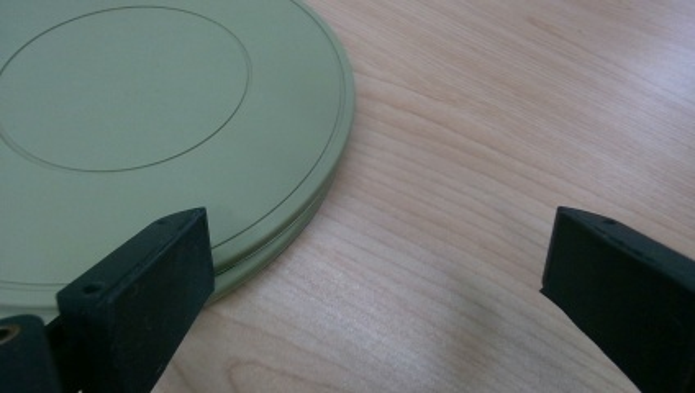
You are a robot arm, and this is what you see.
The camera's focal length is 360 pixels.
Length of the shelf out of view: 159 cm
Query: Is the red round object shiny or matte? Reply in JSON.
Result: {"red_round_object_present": false, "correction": "the round object is green, not red", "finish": "matte"}
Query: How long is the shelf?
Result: The shelf is 159 cm long.
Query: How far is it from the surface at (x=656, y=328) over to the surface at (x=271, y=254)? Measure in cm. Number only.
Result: 9.2
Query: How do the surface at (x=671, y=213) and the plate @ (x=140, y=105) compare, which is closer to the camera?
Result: plate @ (x=140, y=105)
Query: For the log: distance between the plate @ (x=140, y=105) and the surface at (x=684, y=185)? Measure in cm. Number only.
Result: 20.9
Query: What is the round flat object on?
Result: The round flat object is on a light wood-grain surface.
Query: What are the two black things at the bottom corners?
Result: They are the fingers of the gripper.
